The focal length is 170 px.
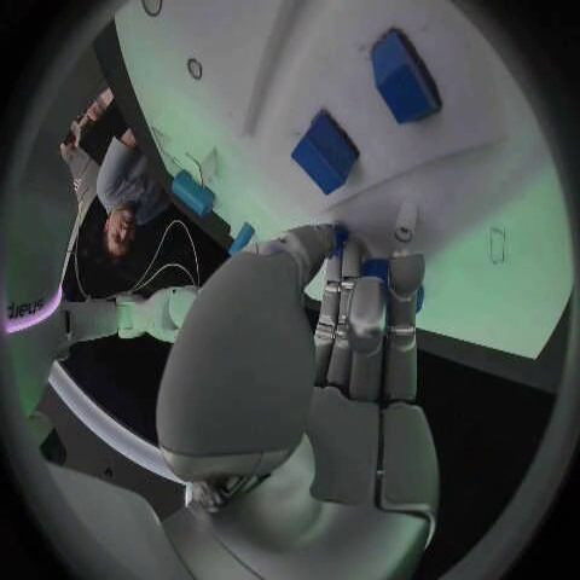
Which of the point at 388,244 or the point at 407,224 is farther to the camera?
the point at 388,244

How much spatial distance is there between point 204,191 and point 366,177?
21.0 cm

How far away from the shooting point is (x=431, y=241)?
0.070 m

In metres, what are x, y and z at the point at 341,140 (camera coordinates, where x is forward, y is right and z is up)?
(0.053, 0.019, 0.048)

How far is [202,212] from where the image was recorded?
0.204 m

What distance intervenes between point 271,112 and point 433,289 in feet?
0.465

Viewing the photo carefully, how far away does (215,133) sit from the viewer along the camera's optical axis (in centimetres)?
9.7

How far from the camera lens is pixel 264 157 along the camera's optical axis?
9.7cm

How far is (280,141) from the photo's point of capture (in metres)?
0.077

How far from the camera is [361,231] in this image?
104 millimetres

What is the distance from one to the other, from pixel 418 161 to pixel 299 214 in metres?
0.098

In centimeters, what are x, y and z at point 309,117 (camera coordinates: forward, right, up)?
(5.5, 0.7, 5.9)

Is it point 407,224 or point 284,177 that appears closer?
point 407,224

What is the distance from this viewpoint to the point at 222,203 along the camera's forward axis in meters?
0.205

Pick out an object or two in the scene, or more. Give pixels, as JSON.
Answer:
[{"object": "board", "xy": [483, 219]}]

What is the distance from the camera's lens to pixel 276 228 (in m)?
0.175

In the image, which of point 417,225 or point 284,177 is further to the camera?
point 284,177

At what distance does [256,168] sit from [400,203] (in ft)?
0.330
